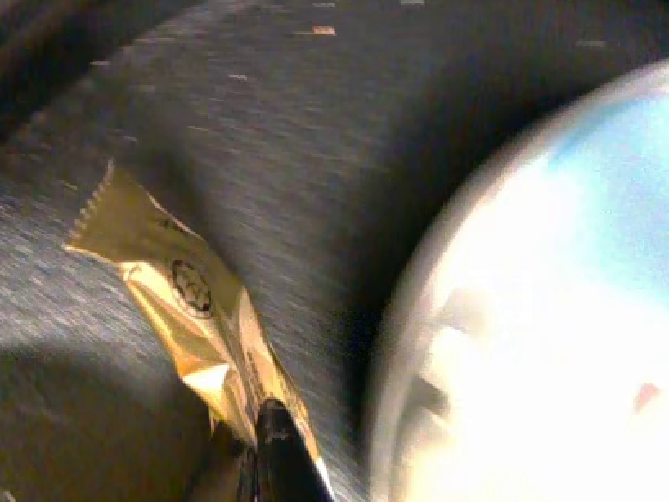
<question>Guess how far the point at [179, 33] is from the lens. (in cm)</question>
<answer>I'd say 10.0 cm.</answer>
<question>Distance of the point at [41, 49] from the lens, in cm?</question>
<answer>Maybe 8.4 cm.</answer>
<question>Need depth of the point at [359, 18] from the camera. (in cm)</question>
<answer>It's roughly 11.9 cm from the lens.</answer>
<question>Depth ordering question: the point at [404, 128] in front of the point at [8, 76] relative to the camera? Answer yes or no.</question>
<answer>No</answer>
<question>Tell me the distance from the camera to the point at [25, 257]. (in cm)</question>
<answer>Depth: 9.9 cm.</answer>
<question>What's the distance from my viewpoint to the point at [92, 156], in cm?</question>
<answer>The point at [92, 156] sits about 10.0 cm away.</answer>
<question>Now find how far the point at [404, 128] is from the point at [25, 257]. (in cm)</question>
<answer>I get 9.1 cm.</answer>
